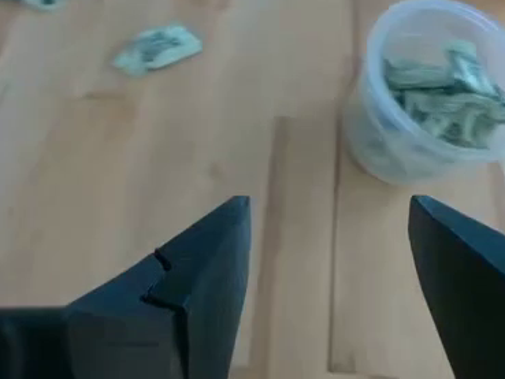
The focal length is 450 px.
<question>From the tips of the fingers, how far forward along the approach axis is the translucent cup seen at <405, 158>?
(1) 798 mm
(2) 445 mm
(3) 139 mm
(4) 249 mm</question>
<answer>3</answer>
<question>how far left-right is the translucent cup seen at <405, 158> relative to the hand
(1) 50 mm left
(2) 50 mm right</question>
<answer>2</answer>
